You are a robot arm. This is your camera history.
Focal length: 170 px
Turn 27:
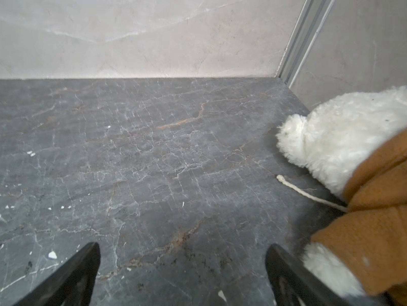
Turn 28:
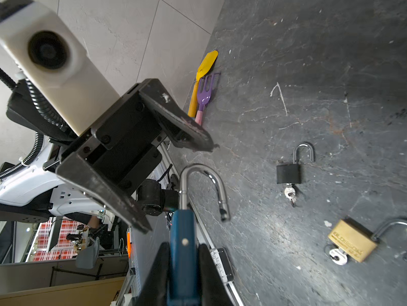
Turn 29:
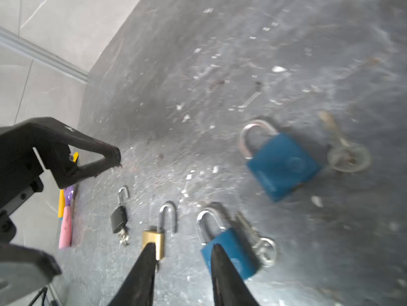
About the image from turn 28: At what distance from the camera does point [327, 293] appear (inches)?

9.0 inches

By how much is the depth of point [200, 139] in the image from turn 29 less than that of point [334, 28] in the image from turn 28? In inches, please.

3.2 inches

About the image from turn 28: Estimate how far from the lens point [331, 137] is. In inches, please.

10.1 inches

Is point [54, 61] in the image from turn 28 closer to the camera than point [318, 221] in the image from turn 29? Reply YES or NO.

YES

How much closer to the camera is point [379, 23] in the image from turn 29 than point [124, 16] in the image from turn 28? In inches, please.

15.3 inches

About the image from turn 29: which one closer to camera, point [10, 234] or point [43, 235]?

Point [10, 234]

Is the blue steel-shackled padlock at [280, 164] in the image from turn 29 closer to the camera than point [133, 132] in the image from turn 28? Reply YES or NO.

YES

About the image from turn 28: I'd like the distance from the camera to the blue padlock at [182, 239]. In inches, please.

3.0 inches

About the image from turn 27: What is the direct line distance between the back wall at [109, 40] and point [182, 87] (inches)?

7.2 inches

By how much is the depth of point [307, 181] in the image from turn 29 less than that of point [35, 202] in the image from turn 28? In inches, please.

7.8 inches

